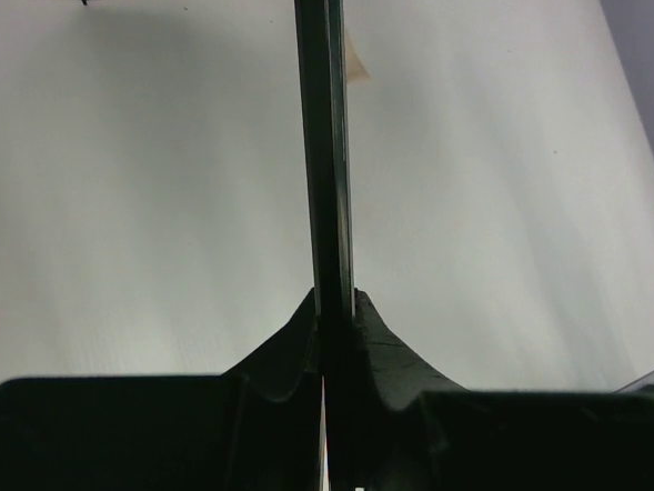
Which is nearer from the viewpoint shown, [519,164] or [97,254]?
[97,254]

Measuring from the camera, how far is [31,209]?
377mm

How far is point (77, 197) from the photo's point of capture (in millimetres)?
389

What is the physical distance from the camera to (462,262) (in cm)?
49.6

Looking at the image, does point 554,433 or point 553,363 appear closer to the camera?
point 554,433

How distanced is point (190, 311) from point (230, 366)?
0.206 feet

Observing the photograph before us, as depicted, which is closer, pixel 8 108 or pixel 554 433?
pixel 554 433

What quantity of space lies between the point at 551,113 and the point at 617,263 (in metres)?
0.219

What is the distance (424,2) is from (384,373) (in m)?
0.569

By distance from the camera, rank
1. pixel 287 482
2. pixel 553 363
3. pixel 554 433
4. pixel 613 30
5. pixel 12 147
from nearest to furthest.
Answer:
1. pixel 554 433
2. pixel 287 482
3. pixel 12 147
4. pixel 553 363
5. pixel 613 30

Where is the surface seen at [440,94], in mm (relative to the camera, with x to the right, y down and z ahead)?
(137, -182, 520)

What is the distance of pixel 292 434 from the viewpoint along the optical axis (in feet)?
0.205

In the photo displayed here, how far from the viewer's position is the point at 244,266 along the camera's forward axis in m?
0.423

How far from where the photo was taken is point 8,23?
0.394 metres

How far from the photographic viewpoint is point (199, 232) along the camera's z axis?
0.415 m

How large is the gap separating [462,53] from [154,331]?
1.569 feet

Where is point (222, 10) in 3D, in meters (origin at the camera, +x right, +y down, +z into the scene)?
(-0.110, -0.246, 0.454)

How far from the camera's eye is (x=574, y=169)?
0.566 m

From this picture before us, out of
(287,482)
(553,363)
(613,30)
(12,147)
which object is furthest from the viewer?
(613,30)

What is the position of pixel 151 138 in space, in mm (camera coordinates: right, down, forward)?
(-167, -102, 415)

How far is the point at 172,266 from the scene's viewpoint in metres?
0.404

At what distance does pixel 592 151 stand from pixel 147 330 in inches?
23.35

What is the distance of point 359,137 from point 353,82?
0.210ft
